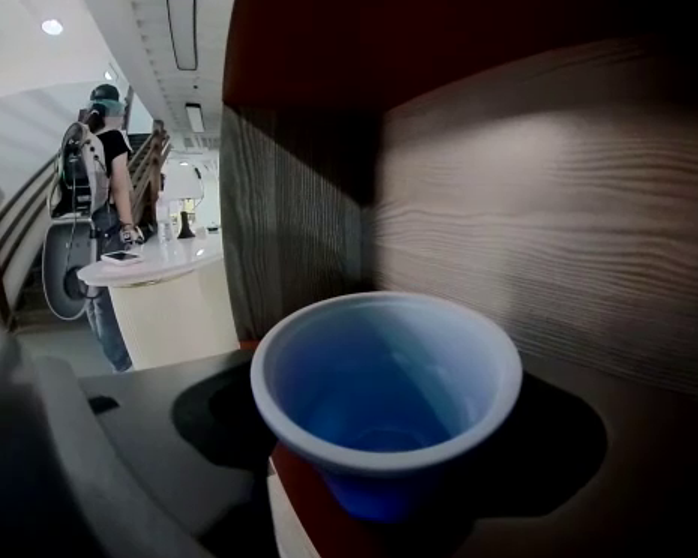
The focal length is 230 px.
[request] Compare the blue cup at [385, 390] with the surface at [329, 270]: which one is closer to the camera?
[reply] The blue cup at [385, 390].
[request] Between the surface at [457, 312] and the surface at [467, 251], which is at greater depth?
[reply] The surface at [467, 251].
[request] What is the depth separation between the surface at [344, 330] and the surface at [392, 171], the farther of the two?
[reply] ~6.5 centimeters.
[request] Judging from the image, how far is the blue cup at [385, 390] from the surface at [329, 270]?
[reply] ~13.8 centimeters.
